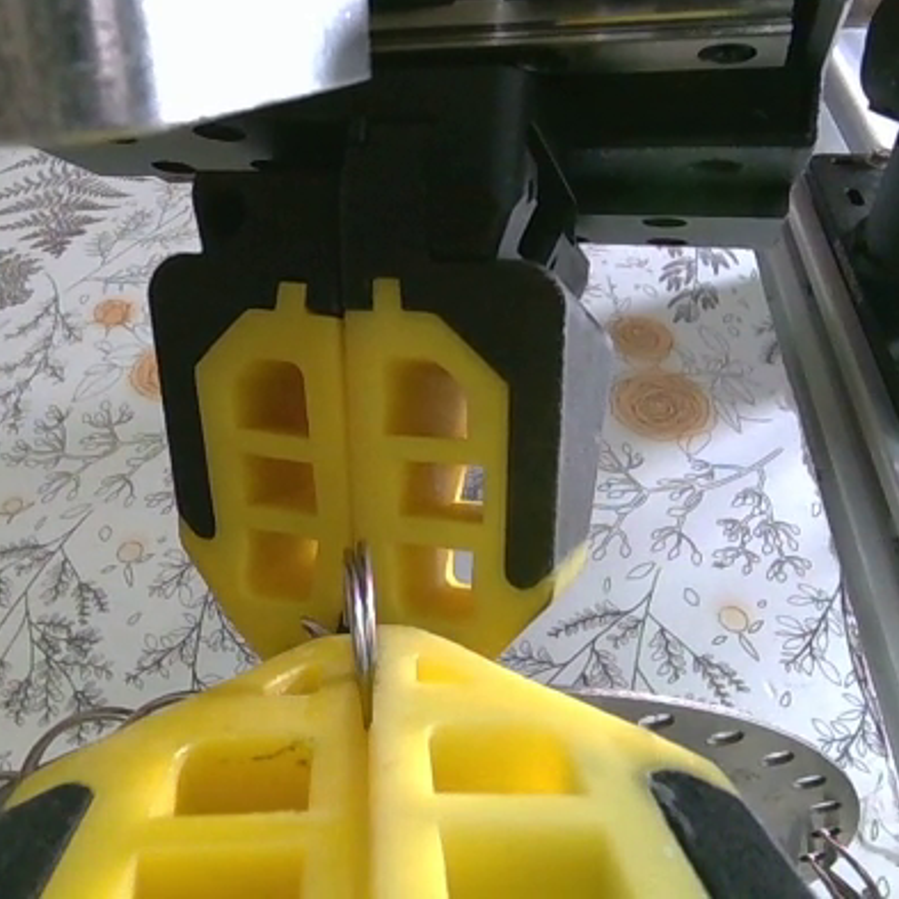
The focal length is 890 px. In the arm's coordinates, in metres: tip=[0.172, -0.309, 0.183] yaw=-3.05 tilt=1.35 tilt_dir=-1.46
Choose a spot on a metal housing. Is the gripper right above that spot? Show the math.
Metal housing: pixel (72, 30)
Where the gripper would land: (370, 677)
Error right in the image ≈ -0.008 m
Error up in the image ≈ -0.007 m (as if seen from straight overhead; perspective puts the point's pixel above the landing spot)
Image right, in the arm's axes = (cos(yaw), sin(yaw)) = (cos(-3.05), sin(-3.05)) = (-0.996, -0.091)
Image up, in the arm's axes = (-sin(yaw), cos(yaw)) = (0.091, -0.996)
Move = error right × image right + error up × image up = -0.008 × (-0.996, -0.091) + (-0.007) × (0.091, -0.996) = (0.007, 0.008) m
Goal = tip + move = (0.172, -0.309) + (0.007, 0.008) = (0.179, -0.301) m
Length of the move = √(0.007² + 0.008²) = 0.011 m
Lined up (within 0.02 m)? 0.011 < 0.02, so yes
